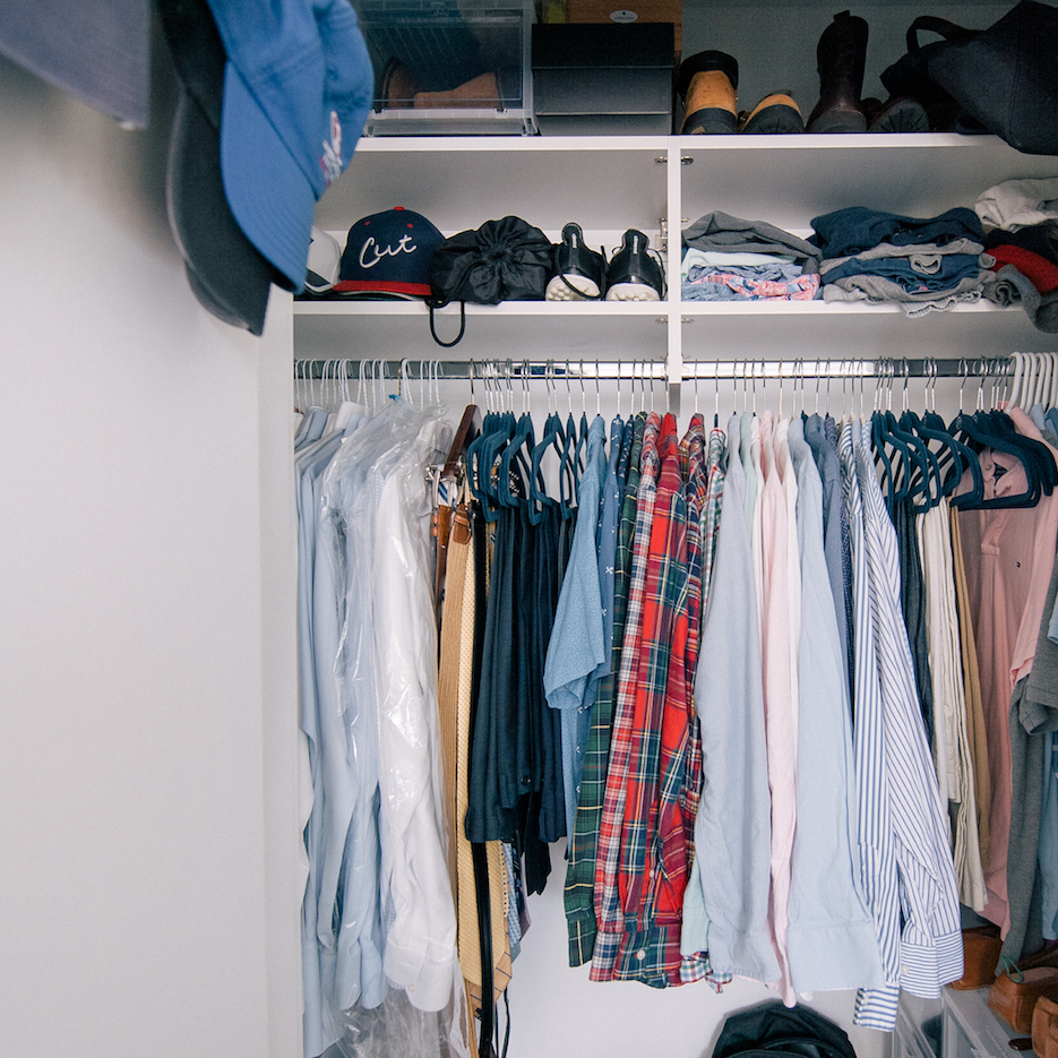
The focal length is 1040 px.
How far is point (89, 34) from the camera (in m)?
0.595
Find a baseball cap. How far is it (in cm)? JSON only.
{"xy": [278, 61], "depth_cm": 68.5}
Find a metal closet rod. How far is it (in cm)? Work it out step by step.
Location: (655, 367)
Edge pixels: (295, 367), (1009, 367)
Size in pixels = 1009 − 295 = 714 px
Real size ≈ 98.3 cm
Distance from the camera = focal length × real size ÷ size in pixels = 1040 × 98.3 ÷ 714 = 143.2 cm
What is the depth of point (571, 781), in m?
1.300
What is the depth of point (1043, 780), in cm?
124.9
